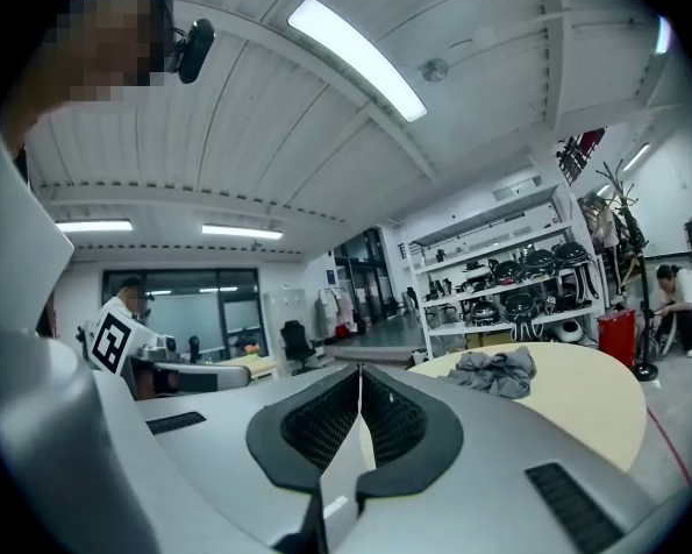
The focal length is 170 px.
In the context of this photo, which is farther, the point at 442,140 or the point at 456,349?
the point at 456,349

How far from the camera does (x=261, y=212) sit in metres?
2.399

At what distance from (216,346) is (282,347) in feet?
5.014

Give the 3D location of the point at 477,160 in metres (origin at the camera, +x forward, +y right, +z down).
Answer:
(1.850, 1.841, -1.699)

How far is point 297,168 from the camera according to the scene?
1.956 meters

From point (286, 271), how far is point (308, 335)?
70.67 inches

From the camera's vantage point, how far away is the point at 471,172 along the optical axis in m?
1.996

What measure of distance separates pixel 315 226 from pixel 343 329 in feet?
10.483

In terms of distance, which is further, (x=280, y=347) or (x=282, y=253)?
(x=282, y=253)

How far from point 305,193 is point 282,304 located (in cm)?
244.1

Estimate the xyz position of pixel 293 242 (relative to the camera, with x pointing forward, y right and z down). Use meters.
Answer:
(4.153, -1.269, -0.831)

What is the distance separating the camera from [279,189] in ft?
7.402

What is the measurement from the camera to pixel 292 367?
3.470 metres

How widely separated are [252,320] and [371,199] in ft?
12.485

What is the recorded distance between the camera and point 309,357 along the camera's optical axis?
3669mm

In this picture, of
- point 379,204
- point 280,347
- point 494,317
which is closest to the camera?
point 494,317

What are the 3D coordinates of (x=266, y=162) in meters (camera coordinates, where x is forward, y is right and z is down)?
(1.752, -0.926, -1.320)

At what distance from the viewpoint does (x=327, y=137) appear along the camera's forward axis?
1601 millimetres

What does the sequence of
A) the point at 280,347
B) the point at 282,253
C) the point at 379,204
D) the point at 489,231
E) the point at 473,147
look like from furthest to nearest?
the point at 489,231, the point at 282,253, the point at 280,347, the point at 379,204, the point at 473,147

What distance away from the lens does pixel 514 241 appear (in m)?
1.300

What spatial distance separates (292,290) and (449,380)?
3904 mm

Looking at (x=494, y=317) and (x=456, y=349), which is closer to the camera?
(x=494, y=317)

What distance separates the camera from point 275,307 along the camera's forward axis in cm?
369.8
